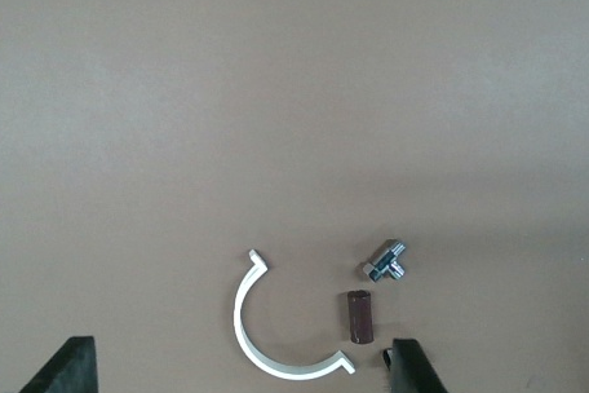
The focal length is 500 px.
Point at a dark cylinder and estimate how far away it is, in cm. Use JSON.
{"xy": [362, 330], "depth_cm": 62.5}
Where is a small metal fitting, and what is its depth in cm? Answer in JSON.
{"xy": [384, 263], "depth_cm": 62.3}
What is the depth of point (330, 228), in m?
0.637
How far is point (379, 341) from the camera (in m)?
0.652
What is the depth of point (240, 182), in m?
0.629
